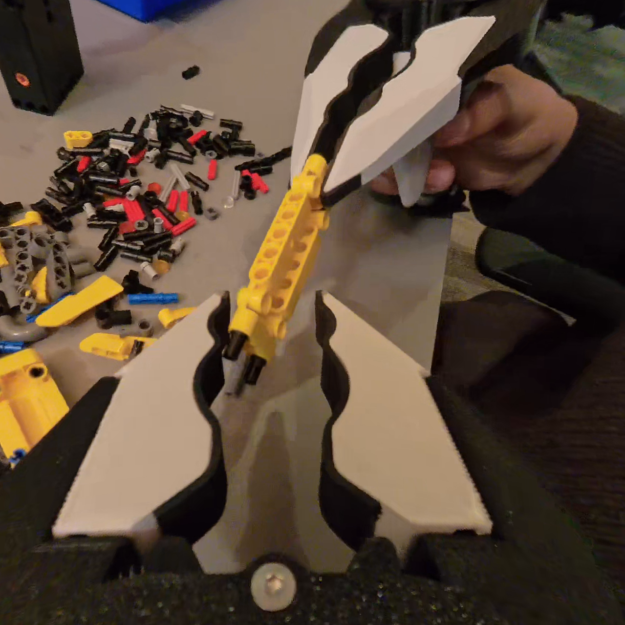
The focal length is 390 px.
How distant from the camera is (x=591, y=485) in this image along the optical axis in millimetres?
167

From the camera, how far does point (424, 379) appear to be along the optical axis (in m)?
0.096

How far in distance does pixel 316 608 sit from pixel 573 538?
43 mm

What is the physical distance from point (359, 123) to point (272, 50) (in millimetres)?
271

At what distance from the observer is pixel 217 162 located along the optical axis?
26.2 centimetres

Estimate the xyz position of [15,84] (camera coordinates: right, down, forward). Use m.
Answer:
(-0.181, -0.136, 0.230)

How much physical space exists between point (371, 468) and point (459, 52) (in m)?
0.160

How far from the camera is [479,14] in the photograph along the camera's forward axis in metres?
0.174

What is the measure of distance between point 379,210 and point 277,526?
0.674 ft

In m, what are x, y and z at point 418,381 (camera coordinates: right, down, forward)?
(0.024, 0.017, 0.095)

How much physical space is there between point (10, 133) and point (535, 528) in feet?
1.017

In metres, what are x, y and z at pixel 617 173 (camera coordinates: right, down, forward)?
(0.180, -0.081, 0.262)

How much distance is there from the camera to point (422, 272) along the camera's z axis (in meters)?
0.255

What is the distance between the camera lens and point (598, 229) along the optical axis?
11.02 inches

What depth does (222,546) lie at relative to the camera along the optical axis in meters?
0.144

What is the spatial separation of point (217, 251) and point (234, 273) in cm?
1.8

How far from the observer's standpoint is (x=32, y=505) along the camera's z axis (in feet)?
0.194

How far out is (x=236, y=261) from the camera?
8.73 inches
